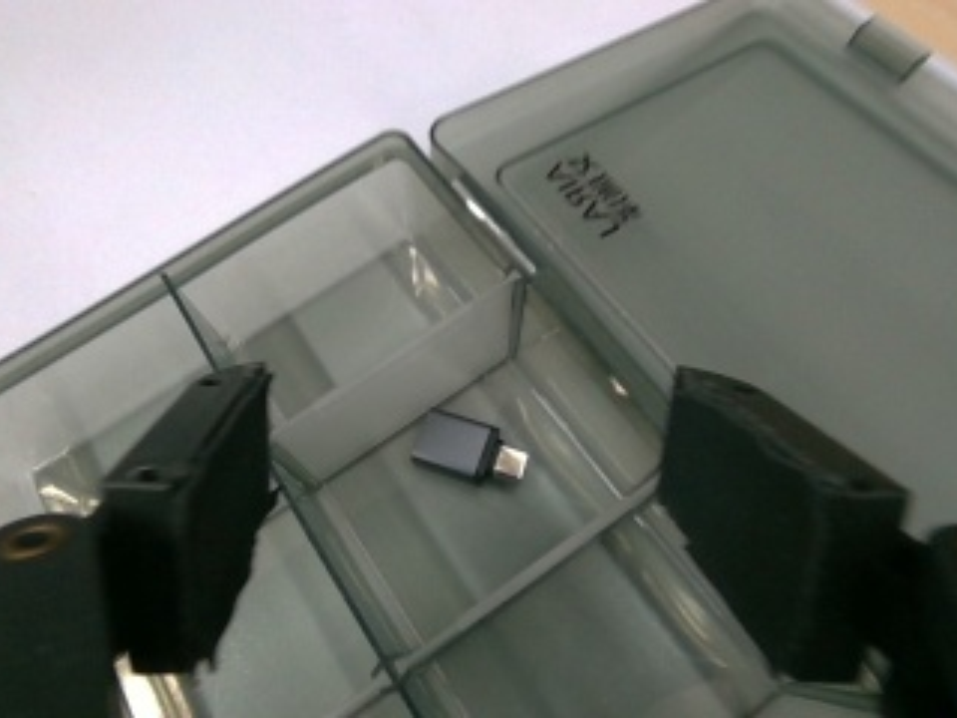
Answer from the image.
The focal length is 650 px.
<question>Estimate the physical length of the small dark USB adapter from the picture. No need to be exact.</question>
<answer>0.03 m</answer>
